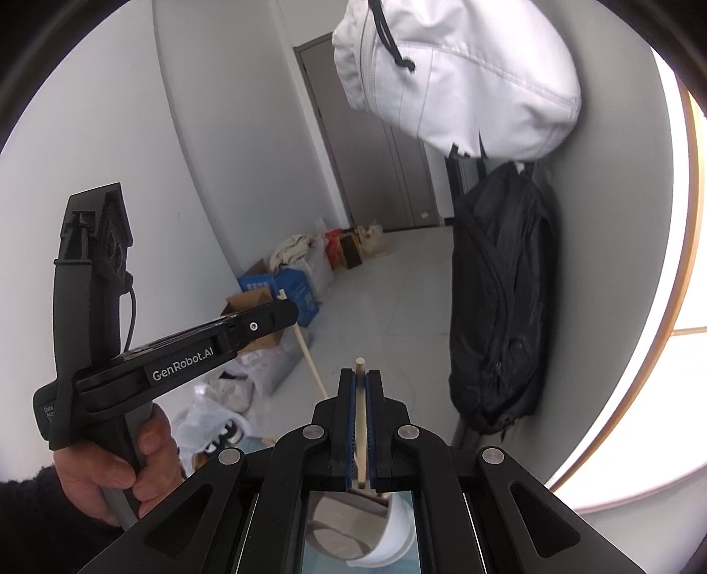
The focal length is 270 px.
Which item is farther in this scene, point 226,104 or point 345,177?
point 345,177

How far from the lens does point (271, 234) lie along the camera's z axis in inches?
64.15

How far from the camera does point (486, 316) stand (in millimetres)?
289

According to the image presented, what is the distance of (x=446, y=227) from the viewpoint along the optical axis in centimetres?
217.8

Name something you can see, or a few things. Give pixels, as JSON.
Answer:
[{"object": "white cup", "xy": [400, 528]}]

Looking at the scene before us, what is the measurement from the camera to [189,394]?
3.288 feet

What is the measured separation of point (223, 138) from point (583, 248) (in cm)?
167.1

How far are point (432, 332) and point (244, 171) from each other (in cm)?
138.4

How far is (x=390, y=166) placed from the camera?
2089 mm

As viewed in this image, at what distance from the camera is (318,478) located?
0.063 metres

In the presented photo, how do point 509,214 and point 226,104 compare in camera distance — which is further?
point 226,104

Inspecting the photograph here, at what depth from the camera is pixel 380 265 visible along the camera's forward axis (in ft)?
6.104

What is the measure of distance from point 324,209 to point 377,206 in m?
0.490

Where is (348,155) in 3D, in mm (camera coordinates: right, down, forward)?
(-116, -1333, 2133)

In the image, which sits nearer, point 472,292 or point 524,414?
point 472,292

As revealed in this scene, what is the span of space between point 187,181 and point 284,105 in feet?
3.942

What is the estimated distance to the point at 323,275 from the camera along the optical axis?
162.6cm

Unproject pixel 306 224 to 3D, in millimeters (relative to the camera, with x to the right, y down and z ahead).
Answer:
(-422, -629, 1991)
